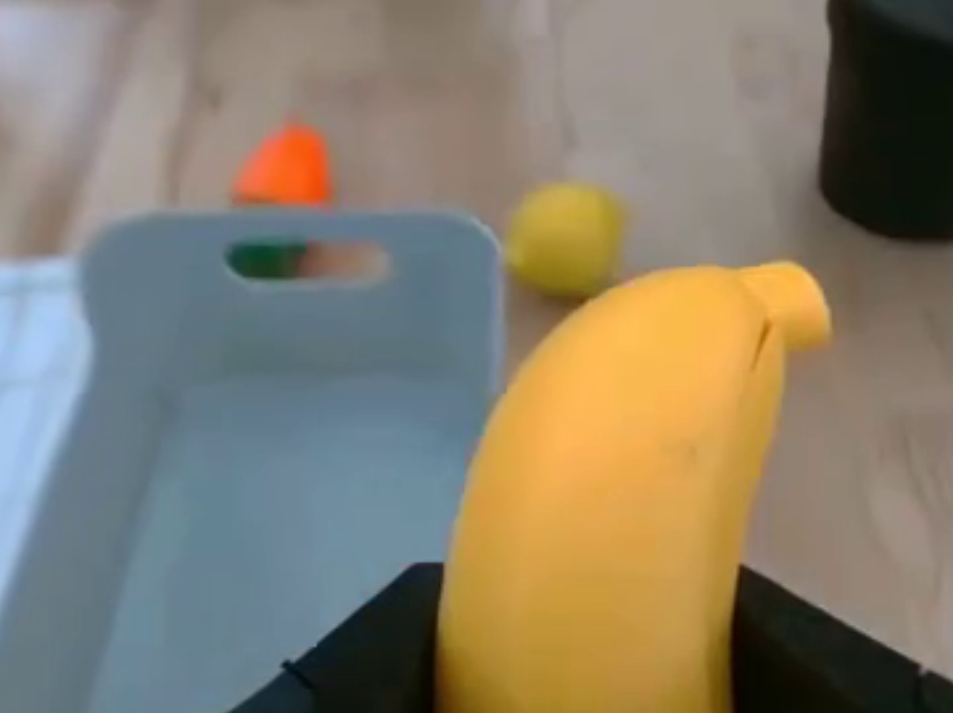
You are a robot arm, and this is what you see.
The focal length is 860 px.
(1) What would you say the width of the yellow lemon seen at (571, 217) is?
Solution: 0.044m
